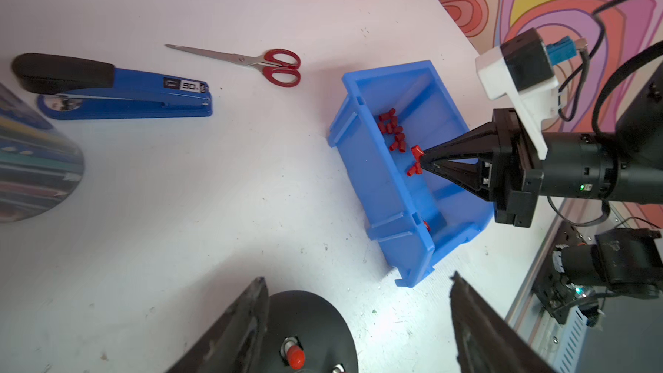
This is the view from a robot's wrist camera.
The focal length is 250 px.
The distance from the gripper fingertips to the blue stapler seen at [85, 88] is what?
0.322 m
